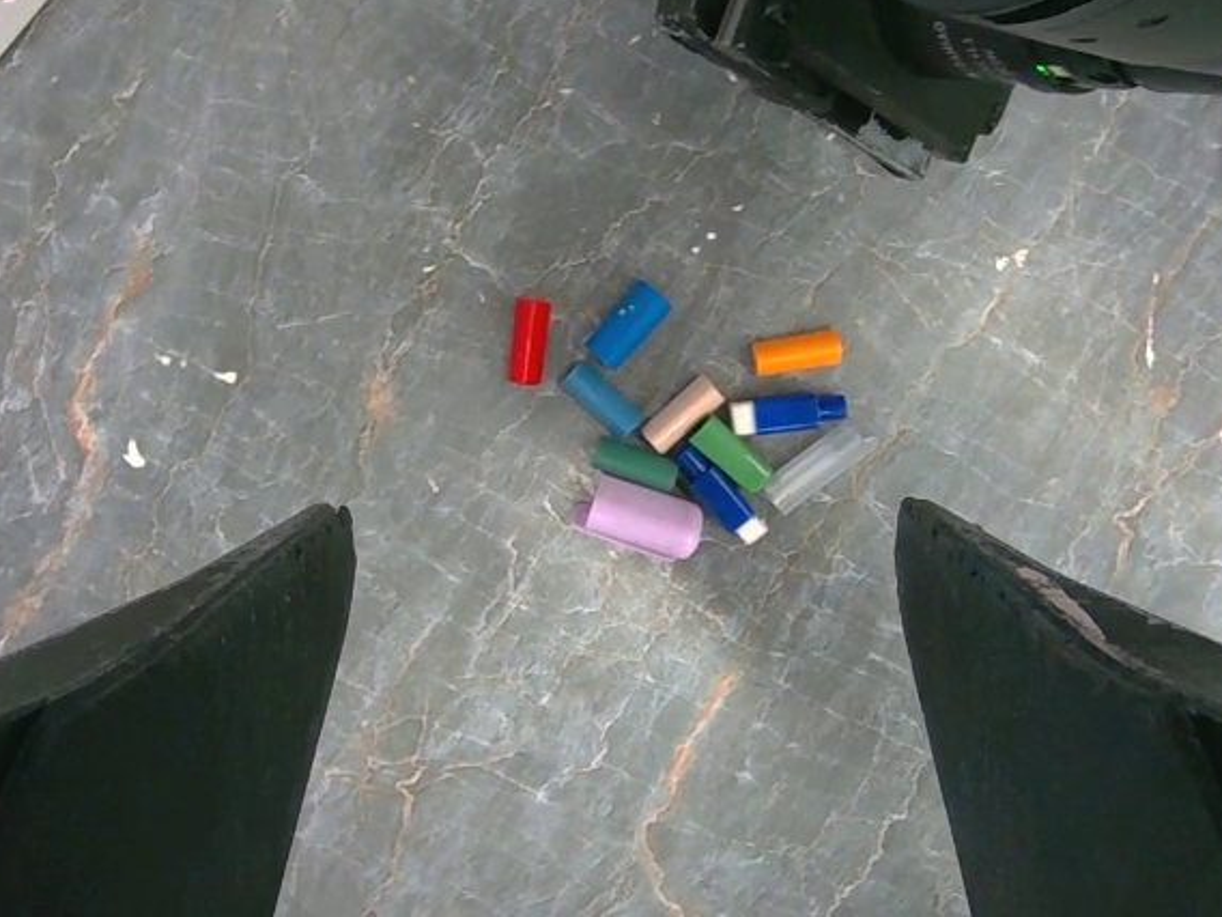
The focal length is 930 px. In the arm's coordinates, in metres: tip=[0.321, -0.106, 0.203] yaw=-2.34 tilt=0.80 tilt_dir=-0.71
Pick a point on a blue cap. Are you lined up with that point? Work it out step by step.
Blue cap: pixel (640, 313)
Spot straight below the gripper: (654, 414)
Gap right in the picture ~ -0.005 m
Gap up in the picture ~ 0.035 m
Picture right, in the arm's axes = (cos(yaw), sin(yaw)) = (cos(-2.34), sin(-2.34)) = (-0.696, -0.718)
Picture up, in the arm's axes = (-sin(yaw), cos(yaw)) = (0.718, -0.696)
Move = gap right * picture right + gap up * picture up = -0.005 * (-0.696, -0.718) + 0.035 * (0.718, -0.696) = (0.029, -0.021) m
New position = tip + move = (0.321, -0.106) + (0.029, -0.021) = (0.350, -0.127) m
Distance to move = sqrt(0.029**2 + (-0.021)**2) = 0.036 m
Lined up (within 0.02 m)? 0.036 >= 0.02, so no
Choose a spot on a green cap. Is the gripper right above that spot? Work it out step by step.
Green cap: pixel (728, 453)
Spot straight below the gripper: (654, 414)
Gap right in the picture ~ 0.026 m
Gap up in the picture ~ -0.014 m
Picture right, in the arm's axes = (cos(yaw), sin(yaw)) = (cos(-2.34), sin(-2.34)) = (-0.696, -0.718)
Picture up, in the arm's axes = (-sin(yaw), cos(yaw)) = (0.718, -0.696)
Move = gap right * picture right + gap up * picture up = 0.026 * (-0.696, -0.718) + (-0.014) * (0.718, -0.696) = (-0.028, -0.009) m
New position = tip + move = (0.321, -0.106) + (-0.028, -0.009) = (0.293, -0.115) m
Distance to move = sqrt((-0.028)**2 + (-0.009)**2) = 0.029 m
Lined up (within 0.02 m)? 0.029 >= 0.02, so no
